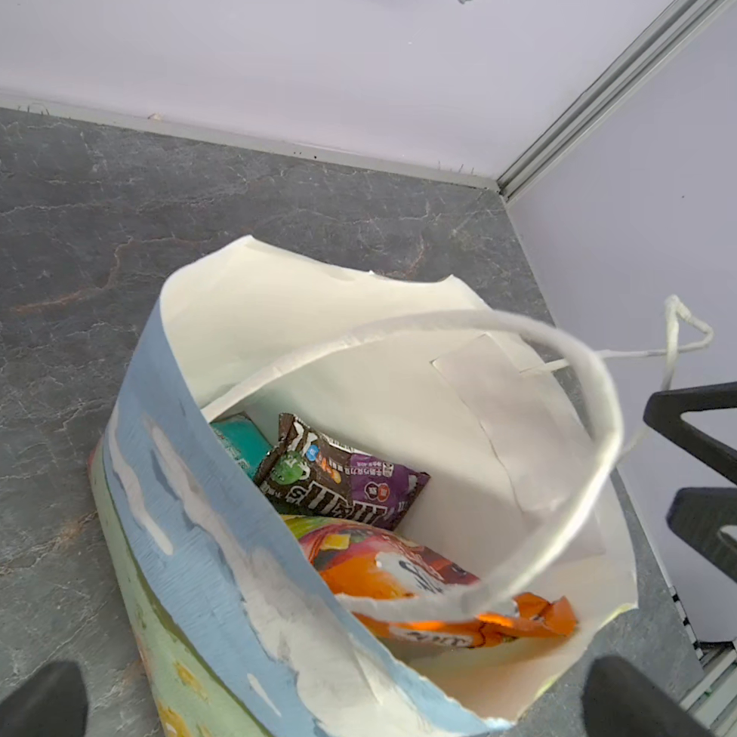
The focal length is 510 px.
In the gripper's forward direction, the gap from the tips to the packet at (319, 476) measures 19 centimeters.
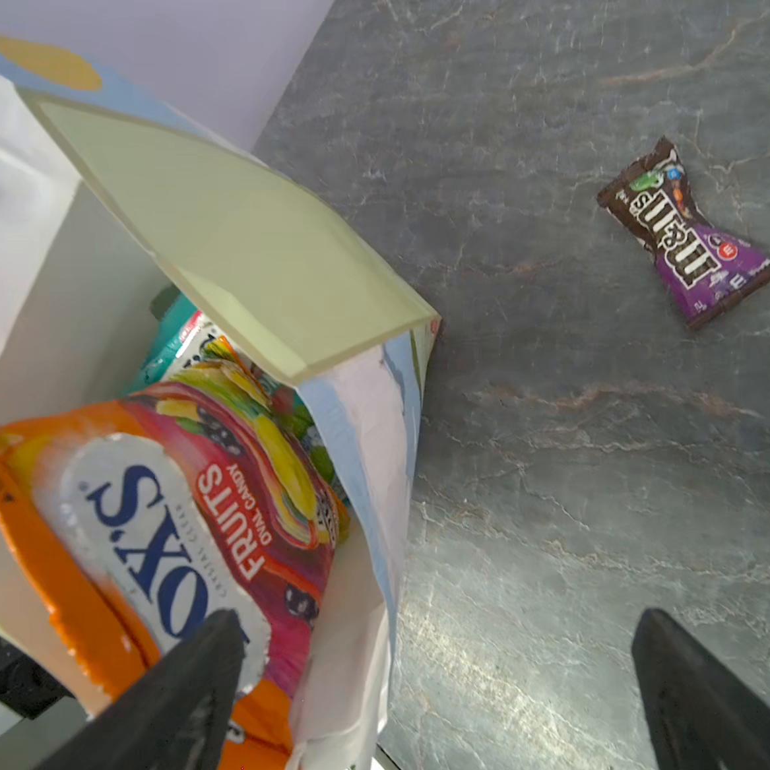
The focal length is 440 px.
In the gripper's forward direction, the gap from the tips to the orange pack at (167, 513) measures 5 centimeters.
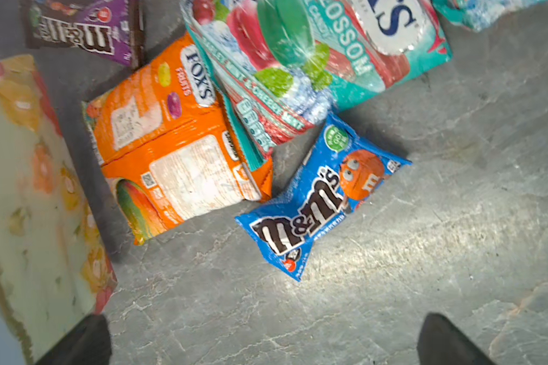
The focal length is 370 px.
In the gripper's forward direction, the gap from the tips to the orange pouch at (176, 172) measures 17 centimeters.
